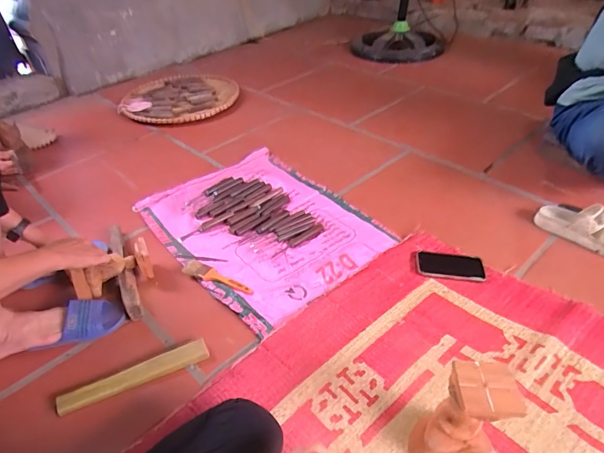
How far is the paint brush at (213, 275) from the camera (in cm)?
91.2
